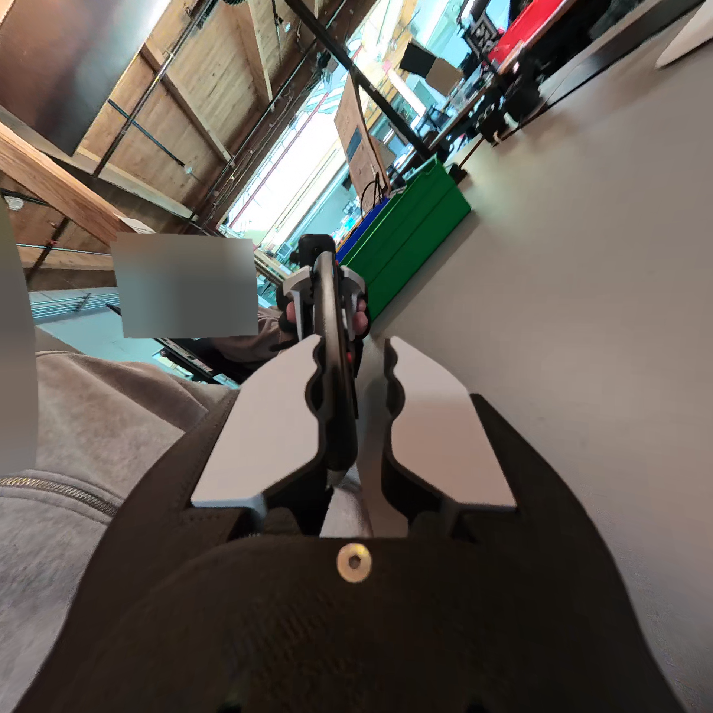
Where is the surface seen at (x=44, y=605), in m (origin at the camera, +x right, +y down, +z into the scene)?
(-0.178, 0.142, 0.171)

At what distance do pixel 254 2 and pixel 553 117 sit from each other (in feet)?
17.776

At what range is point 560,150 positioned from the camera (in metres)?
0.360

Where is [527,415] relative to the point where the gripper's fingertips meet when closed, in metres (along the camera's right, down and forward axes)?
(0.097, 0.041, 0.024)

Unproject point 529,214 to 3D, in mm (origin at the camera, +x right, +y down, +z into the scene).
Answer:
(185, -152, 320)

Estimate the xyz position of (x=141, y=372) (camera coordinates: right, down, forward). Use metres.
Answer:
(-0.267, 0.020, 0.371)

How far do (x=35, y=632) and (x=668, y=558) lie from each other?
0.961 feet

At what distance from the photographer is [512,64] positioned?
1.755 metres

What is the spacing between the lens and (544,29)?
1.496 meters

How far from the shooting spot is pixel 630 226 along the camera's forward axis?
0.644ft

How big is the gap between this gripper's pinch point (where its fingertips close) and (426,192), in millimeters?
428

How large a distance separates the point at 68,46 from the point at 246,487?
2841mm

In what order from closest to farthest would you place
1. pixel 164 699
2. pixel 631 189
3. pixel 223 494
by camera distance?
pixel 164 699, pixel 223 494, pixel 631 189

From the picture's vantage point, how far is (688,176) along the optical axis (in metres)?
0.184

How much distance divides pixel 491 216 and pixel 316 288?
0.313 meters

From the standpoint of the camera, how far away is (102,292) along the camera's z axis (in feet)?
15.999

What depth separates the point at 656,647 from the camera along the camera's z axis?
0.087m

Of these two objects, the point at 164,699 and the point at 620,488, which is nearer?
the point at 164,699

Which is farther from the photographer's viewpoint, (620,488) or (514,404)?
(514,404)

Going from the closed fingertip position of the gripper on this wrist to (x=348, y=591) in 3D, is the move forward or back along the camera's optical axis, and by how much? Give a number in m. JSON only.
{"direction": "back", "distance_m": 0.099}

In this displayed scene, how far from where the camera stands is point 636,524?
4.21 inches

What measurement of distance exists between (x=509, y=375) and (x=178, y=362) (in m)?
0.896

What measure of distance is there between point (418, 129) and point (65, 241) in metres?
5.075

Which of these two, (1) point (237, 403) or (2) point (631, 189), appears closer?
(1) point (237, 403)

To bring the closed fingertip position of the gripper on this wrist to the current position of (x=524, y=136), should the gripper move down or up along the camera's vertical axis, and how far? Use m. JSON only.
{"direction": "up", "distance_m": 0.373}

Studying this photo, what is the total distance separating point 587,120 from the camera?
35.1 centimetres

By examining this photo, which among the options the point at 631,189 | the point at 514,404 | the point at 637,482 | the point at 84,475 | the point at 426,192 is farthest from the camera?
the point at 426,192
